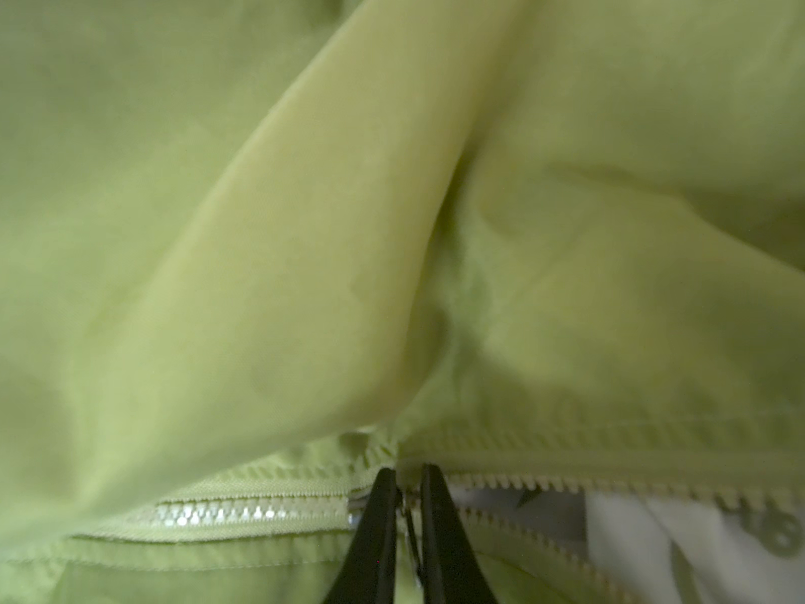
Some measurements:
How far are the fingers' ends from the zipper teeth near [481, 519], in inches? Answer: 0.9 inches.
